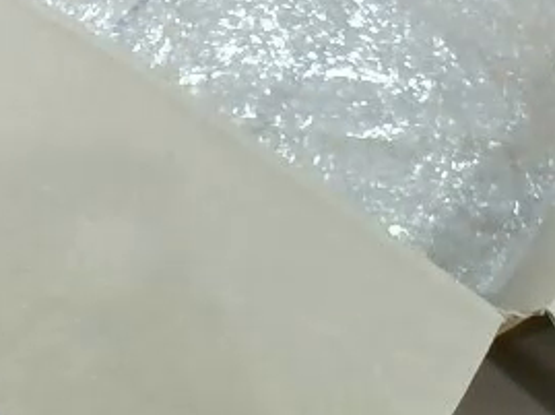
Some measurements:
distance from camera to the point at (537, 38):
36.6 centimeters
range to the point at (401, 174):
34.2 centimeters
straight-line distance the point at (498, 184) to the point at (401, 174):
4.6 centimeters
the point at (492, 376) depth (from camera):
31.6 centimeters
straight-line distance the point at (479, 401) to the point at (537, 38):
18.7 centimeters
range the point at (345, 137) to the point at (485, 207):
7.2 centimeters
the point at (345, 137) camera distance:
34.8 centimeters
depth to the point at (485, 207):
33.7 centimeters
